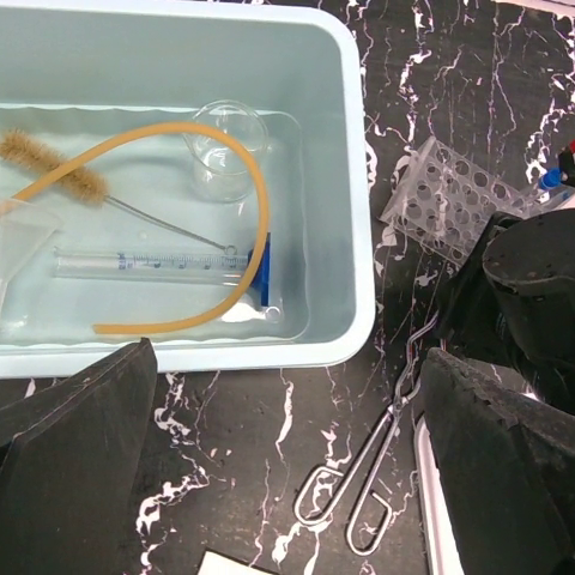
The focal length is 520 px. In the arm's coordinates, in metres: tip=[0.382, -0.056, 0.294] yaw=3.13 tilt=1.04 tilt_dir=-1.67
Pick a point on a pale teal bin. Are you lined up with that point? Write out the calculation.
Pale teal bin: at (356, 216)
Spot straight below the gripper: (249, 364)
Error right in the picture ≈ 0.060 m
Error up in the picture ≈ 0.084 m
Picture right, in the arm's axes = (cos(yaw), sin(yaw)) = (cos(3.13), sin(3.13)) = (-1.000, 0.012)
Picture up, in the arm's axes = (-sin(yaw), cos(yaw)) = (-0.012, -1.000)
Move = error right · picture right + error up · picture up = 0.060 · (-1.000, 0.012) + 0.084 · (-0.012, -1.000) = (-0.061, -0.083) m
New position = tip + move = (0.382, -0.056) + (-0.061, -0.083) = (0.321, -0.139) m
Length of the move = √((-0.061)² + (-0.083)²) = 0.103 m
Lined up (within 0.02 m)? 0.103 ≥ 0.02, so no
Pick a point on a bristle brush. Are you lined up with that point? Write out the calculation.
Bristle brush: at (49, 163)
Spot straight below the gripper: (249, 364)
Error right in the picture ≈ -0.149 m
Error up in the picture ≈ 0.157 m
Picture right, in the arm's axes = (cos(yaw), sin(yaw)) = (cos(3.13), sin(3.13)) = (-1.000, 0.012)
Picture up, in the arm's axes = (-sin(yaw), cos(yaw)) = (-0.012, -1.000)
Move = error right · picture right + error up · picture up = -0.149 · (-1.000, 0.012) + 0.157 · (-0.012, -1.000) = (0.147, -0.159) m
New position = tip + move = (0.382, -0.056) + (0.147, -0.159) = (0.529, -0.215) m
Length of the move = √(0.147² + (-0.159)²) = 0.217 m
Lined up (within 0.02 m)? 0.217 ≥ 0.02, so no
